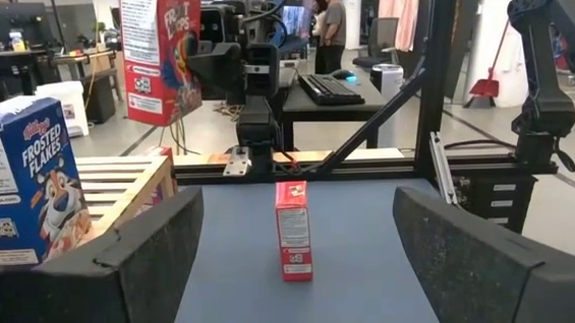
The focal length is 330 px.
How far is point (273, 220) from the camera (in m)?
0.589
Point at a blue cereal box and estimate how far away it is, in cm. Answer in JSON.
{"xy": [5, 141], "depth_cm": 20.4}
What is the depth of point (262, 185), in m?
0.715
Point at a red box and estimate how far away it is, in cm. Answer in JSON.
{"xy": [159, 7], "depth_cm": 27.1}
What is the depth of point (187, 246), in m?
0.091
